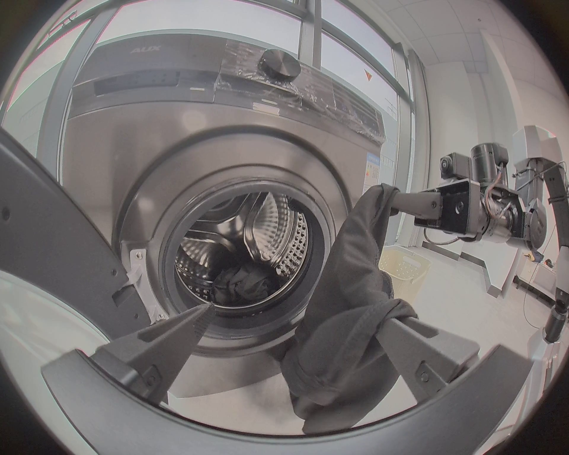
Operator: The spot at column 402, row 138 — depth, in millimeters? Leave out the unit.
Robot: 1406
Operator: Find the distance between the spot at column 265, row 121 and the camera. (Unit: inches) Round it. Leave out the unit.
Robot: 7
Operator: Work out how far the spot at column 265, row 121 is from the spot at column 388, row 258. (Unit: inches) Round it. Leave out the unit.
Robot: 36
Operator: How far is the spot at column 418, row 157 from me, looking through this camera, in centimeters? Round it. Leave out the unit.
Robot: 143
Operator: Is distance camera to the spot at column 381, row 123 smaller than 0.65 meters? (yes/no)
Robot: Yes
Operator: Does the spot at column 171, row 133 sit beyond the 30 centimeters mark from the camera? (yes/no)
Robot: No
